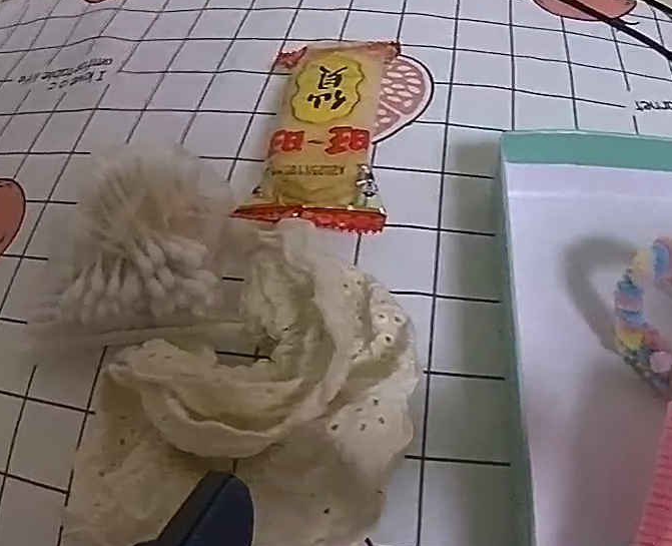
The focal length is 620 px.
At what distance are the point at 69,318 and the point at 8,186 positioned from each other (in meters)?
0.111

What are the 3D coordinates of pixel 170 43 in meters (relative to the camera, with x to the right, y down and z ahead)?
(-0.096, -0.124, 0.315)

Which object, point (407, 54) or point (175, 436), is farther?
point (407, 54)

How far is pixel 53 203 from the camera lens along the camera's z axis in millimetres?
257

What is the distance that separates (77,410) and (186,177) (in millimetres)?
90

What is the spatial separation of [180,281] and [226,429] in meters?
0.060

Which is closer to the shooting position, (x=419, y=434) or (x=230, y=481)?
(x=230, y=481)

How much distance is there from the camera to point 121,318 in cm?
19.6

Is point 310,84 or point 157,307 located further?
point 310,84

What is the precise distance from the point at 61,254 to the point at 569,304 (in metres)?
0.185

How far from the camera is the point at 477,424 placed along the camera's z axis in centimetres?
18.4

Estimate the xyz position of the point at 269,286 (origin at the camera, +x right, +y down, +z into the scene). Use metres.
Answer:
(-0.020, 0.004, 0.181)

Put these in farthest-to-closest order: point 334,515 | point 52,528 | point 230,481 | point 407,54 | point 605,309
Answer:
point 407,54, point 605,309, point 52,528, point 334,515, point 230,481

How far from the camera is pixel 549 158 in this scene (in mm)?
217

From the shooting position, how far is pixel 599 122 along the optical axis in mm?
256

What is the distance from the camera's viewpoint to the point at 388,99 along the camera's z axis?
27.2 cm

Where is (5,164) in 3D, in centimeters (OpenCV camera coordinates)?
(-17.0, -5.4, 27.7)

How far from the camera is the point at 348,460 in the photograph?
0.148m

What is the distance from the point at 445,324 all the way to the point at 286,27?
194mm

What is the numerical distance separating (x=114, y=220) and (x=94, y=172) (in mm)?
31

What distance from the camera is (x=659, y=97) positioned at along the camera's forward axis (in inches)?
10.44

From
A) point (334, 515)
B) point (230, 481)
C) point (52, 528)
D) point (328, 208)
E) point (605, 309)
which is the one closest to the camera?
point (230, 481)

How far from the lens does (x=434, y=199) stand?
237 millimetres
